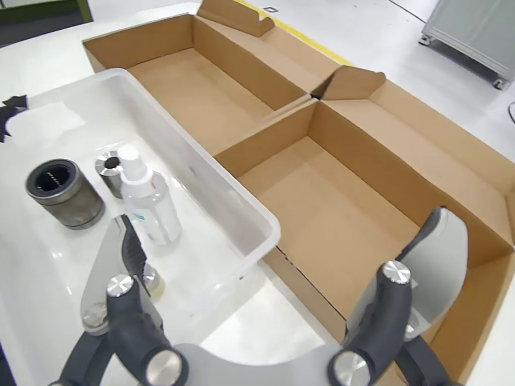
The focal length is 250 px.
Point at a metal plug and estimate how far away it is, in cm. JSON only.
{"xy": [110, 168], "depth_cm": 28.6}
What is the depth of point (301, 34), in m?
2.097
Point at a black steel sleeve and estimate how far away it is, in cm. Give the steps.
Position in the image: (66, 190)
Edges: (38, 166), (98, 221)
Apparent size = sqrt((98 - 38)^2 + (221 - 166)^2) = 81 px
Real size ≈ 8.3 cm
Distance = focal length * real size / apparent size = 250 * 8.3 / 81 = 25.6 cm
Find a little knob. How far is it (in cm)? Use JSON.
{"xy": [154, 284], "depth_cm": 25.4}
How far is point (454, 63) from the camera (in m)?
2.183
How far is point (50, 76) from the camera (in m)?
0.432
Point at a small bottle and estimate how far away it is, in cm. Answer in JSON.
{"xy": [149, 199], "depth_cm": 21.6}
